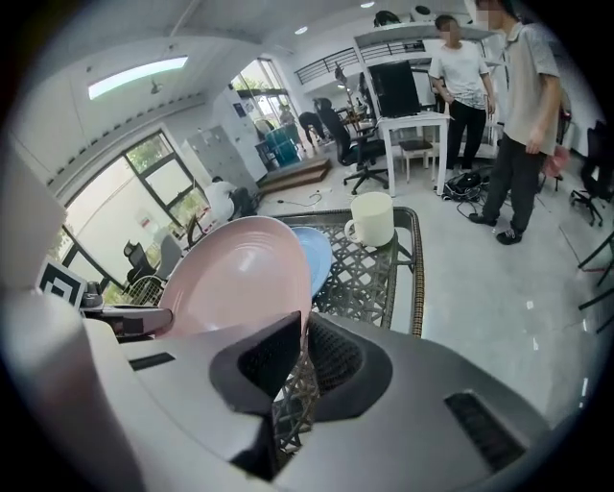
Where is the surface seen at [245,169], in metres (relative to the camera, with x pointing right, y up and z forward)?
(-1.388, 1.654, 2.932)

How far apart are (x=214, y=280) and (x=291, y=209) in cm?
194.4

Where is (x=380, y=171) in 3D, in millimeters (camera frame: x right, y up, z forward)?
(950, 919, 1643)

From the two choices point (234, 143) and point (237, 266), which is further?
point (234, 143)

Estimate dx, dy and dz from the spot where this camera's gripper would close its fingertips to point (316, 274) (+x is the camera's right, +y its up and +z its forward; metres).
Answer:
(0.027, -0.012, 0.190)

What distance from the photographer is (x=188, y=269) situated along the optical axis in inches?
6.50

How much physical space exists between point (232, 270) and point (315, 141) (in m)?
4.859

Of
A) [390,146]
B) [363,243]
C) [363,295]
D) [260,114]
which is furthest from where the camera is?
[260,114]

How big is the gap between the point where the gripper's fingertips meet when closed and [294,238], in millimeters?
68

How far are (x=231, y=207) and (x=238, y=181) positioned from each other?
112.1cm

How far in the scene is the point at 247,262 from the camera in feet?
0.553

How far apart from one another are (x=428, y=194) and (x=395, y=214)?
1.350 metres

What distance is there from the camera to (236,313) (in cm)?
14.7

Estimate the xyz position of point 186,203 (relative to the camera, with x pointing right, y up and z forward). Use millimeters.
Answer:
(-2574, 850, 2535)

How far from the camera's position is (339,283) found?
288mm

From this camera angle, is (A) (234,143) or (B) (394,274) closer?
(B) (394,274)

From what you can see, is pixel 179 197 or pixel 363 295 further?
pixel 179 197

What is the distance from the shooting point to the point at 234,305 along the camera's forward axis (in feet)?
0.499

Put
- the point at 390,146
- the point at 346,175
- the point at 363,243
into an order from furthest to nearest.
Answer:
the point at 346,175 > the point at 390,146 > the point at 363,243

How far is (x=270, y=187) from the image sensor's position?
2.930 meters

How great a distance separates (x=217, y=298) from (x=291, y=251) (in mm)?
115

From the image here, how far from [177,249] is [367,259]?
1.770 m

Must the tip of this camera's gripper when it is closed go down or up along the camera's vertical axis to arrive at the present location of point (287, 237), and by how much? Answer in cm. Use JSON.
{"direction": "up", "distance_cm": 5.8}

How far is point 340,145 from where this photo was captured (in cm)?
141.5

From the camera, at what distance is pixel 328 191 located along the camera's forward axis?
6.464 ft

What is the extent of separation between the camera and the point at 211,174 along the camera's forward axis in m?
2.308

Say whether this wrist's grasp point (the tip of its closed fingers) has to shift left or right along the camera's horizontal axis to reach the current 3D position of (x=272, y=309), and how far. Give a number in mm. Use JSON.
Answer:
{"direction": "left", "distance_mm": 27}
